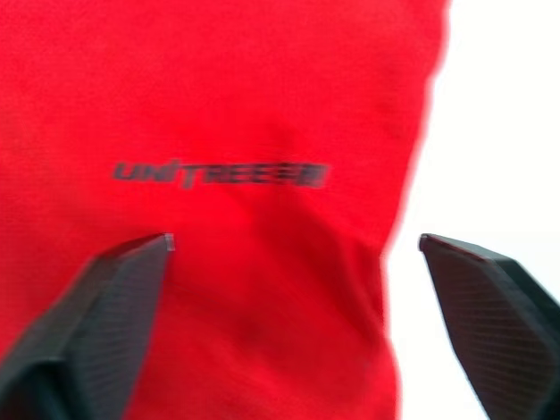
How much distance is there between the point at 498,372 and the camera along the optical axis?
0.231 feet

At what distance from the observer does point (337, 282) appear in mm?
101

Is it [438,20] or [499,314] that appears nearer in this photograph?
[499,314]

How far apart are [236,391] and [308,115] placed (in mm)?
82

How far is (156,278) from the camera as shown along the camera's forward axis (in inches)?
3.51

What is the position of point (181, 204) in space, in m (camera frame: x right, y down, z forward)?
(-0.029, -0.002, 0.102)

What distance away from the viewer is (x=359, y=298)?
102 millimetres

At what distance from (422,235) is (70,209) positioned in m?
0.10

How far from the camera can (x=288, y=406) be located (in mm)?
97

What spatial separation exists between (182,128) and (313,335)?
0.07 metres

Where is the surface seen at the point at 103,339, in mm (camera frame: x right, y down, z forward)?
(-33, 24, 64)

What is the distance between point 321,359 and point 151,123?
85 millimetres

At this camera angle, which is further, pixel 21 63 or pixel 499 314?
pixel 21 63

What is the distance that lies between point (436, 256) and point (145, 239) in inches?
3.04

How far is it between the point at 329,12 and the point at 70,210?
99 millimetres

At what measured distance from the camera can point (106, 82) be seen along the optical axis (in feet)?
0.34

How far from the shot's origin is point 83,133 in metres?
0.10

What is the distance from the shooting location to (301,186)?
4.03 inches

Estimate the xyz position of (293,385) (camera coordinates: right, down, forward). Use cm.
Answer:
(0.4, 5.0, 9.9)

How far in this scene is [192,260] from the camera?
10.0cm

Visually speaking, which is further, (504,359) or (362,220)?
(362,220)
